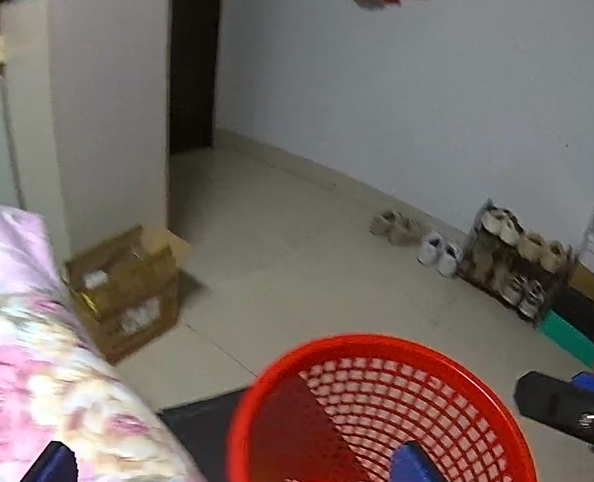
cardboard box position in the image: (125, 295)
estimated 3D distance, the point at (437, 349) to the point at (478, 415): 108.2 centimeters
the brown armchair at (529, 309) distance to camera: can't see any brown armchair
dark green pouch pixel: not in frame
